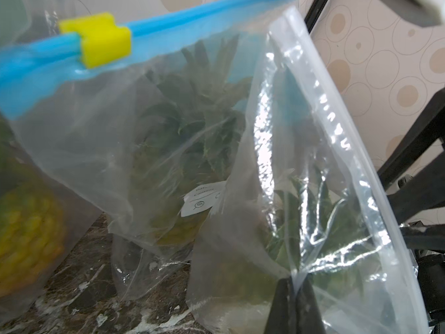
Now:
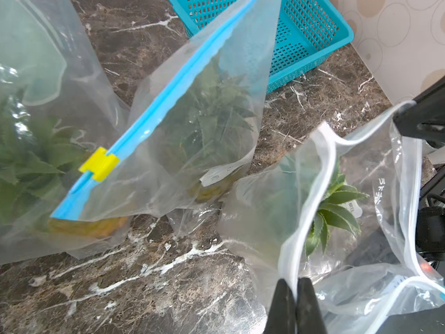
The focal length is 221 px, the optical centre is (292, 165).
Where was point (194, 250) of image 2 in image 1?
[143, 325]
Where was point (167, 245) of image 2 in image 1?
[101, 318]
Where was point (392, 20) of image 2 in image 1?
[357, 95]
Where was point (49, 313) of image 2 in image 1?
out of view
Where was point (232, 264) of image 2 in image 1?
out of view
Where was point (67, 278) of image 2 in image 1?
out of view
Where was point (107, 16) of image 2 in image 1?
hidden
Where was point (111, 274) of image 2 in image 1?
out of view
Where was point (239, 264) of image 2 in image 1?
out of view
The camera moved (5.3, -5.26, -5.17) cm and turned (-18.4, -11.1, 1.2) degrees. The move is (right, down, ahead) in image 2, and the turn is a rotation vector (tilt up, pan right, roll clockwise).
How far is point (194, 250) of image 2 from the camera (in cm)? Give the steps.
Match in image 1: (143, 325)
Lens distortion: small, but non-square pixels can throw off triangulation
Depth ≈ 36.3 cm
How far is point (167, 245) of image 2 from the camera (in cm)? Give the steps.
Match in image 1: (101, 318)
Lens distortion: small, but non-square pixels can throw off triangulation
Depth ≈ 35.3 cm
